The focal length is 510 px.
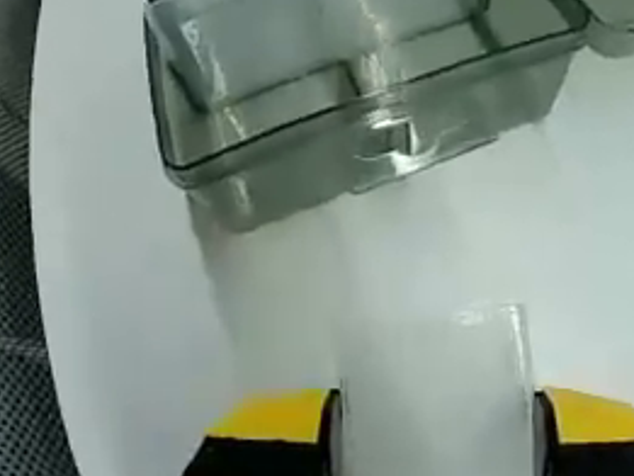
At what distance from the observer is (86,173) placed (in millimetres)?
184

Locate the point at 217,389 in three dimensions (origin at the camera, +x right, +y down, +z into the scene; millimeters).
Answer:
(-31, 45, 148)

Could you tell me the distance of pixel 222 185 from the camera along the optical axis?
129 mm

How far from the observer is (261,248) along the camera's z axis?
0.525ft

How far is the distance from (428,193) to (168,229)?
86mm

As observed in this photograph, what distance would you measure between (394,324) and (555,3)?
105 millimetres

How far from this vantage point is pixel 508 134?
15.8cm

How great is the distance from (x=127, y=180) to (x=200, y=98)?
0.040 metres

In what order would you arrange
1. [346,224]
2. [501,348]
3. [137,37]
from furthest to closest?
1. [137,37]
2. [346,224]
3. [501,348]

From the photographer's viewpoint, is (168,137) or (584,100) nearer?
(168,137)

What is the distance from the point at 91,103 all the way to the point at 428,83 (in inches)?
5.81

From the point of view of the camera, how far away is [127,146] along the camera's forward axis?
0.184m

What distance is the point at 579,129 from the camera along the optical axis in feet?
0.502

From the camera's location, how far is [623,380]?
125 mm

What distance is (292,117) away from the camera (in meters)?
0.174

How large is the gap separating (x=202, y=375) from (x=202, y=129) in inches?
3.30

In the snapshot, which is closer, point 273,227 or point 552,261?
point 552,261

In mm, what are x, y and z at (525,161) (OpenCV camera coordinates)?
(66, -24, 153)

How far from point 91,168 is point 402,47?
0.415ft

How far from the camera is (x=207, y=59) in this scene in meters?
0.158

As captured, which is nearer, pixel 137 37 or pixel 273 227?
pixel 273 227

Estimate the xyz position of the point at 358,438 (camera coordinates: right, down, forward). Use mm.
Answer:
(10, 56, 136)

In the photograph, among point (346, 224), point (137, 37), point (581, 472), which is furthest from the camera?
point (137, 37)
